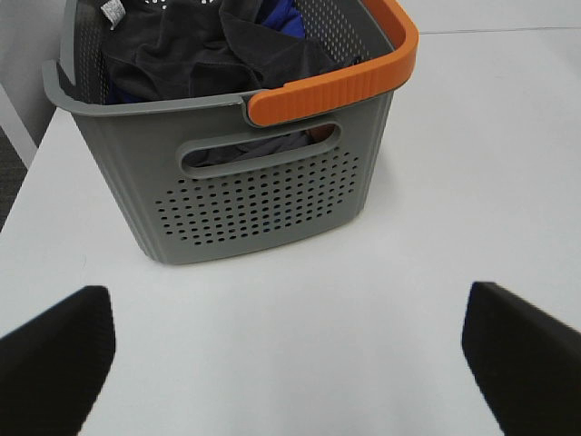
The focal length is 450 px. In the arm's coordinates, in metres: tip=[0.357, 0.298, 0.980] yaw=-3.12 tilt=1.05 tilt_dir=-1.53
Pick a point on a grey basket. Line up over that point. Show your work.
Grey basket: pixel (262, 205)
Spot straight below the gripper: below the picture
Offset right in the picture ≈ -0.024 m
Offset up in the picture ≈ 0.182 m
Picture right, in the arm's axes = (cos(yaw), sin(yaw)) = (cos(-3.12), sin(-3.12)) = (-1.000, -0.022)
Picture up, in the arm's axes = (-sin(yaw), cos(yaw)) = (0.022, -1.000)
Move = offset right × picture right + offset up × picture up = -0.024 × (-1.000, -0.022) + 0.182 × (0.022, -1.000) = (0.028, -0.181) m
Target = tip + move = (0.357, 0.298) + (0.028, -0.181) = (0.385, 0.117) m
Distance to move = √(0.028² + (-0.181)²) = 0.183 m
Already lined up (within 0.02 m)? 0.183 ≥ 0.02, so no
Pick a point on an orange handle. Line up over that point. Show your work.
Orange handle: pixel (364, 77)
Spot straight below the gripper: below the picture
Offset right in the picture ≈ 0.049 m
Offset up in the picture ≈ 0.200 m
Picture right, in the arm's axes = (cos(yaw), sin(yaw)) = (cos(-3.12), sin(-3.12)) = (-1.000, -0.022)
Picture up, in the arm's axes = (-sin(yaw), cos(yaw)) = (0.022, -1.000)
Move = offset right × picture right + offset up × picture up = 0.049 × (-1.000, -0.022) + 0.200 × (0.022, -1.000) = (-0.045, -0.201) m
Target = tip + move = (0.357, 0.298) + (-0.045, -0.201) = (0.312, 0.097) m
Distance to move = √((-0.045)² + (-0.201)²) = 0.206 m
Already lined up (within 0.02 m)? 0.206 ≥ 0.02, so no
